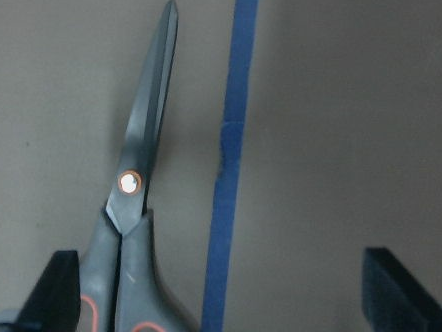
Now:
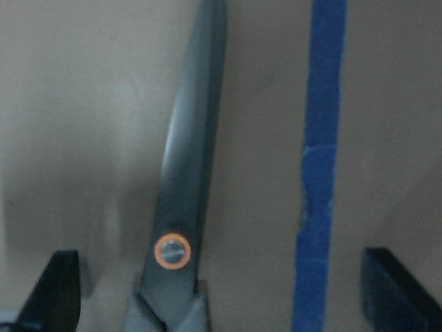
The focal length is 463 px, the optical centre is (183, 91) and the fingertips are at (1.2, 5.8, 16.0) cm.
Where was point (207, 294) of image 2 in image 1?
[152, 218]
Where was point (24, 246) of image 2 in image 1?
[34, 175]
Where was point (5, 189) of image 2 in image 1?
[25, 134]
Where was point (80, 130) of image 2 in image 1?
[78, 98]
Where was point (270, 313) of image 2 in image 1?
[194, 236]
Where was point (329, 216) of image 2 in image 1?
[237, 170]
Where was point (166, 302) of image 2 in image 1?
[123, 218]
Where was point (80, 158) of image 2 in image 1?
[76, 117]
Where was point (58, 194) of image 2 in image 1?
[60, 141]
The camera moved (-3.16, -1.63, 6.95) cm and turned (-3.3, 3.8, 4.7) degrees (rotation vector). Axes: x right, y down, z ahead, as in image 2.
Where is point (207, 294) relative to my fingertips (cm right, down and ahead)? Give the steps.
Same point in image 1: (152, 218)
Lens distortion: small
Corrected for the turn = (152, 218) rotated by (3.3, -3.8, -4.7) degrees = (131, 194)
Disparity in y = 194 - 294 = -100 px
Pixels from centre = 194 - 91 = 103 px
Depth = (focal length · move down - pixels from centre · move ahead) / disparity = (463 · (-1.63) - 103 · 6.95) / (-100) = (-754.69 - 715.85) / (-100) = -1470.54 / (-100) = 14.7 cm
Right of the camera = (x - centre x) · depth / focal length = (207 - 183) · 14.7 / 463 = 0.8 cm
Down from the camera = (y - centre y) · depth / focal length = (294 - 91) · 14.7 / 463 = 6.4 cm
From the fingertips = (right, down, depth) - fingertips = (0.8, 6.4, 14.7) - (1.2, 5.8, 16.0) = (-0.4, 0.6, -1.3) cm
Between the fingers? yes
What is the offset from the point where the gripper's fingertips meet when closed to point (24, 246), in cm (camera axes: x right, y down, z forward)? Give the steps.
Same point in image 1: (34, 175)
Lens distortion: small
Corrected for the turn = (34, 175) rotated by (3.3, -3.8, -4.7) degrees = (7, 163)
Disparity in y = 163 - 246 = -83 px
Pixels from centre = 163 - 91 = 72 px
Depth = (focal length · move down - pixels from centre · move ahead) / disparity = (463 · (-1.63) - 72 · 6.95) / (-83) = (-754.69 - 500.4) / (-83) = -1255.09 / (-83) = 15.1 cm
Right of the camera = (x - centre x) · depth / focal length = (24 - 183) · 15.1 / 463 = -5.2 cm
Down from the camera = (y - centre y) · depth / focal length = (246 - 91) · 15.1 / 463 = 5.1 cm
From the fingertips = (right, down, depth) - fingertips = (-5.2, 5.1, 15.1) - (1.2, 5.8, 16.0) = (-6.4, -0.7, -0.9) cm
Between the fingers? no
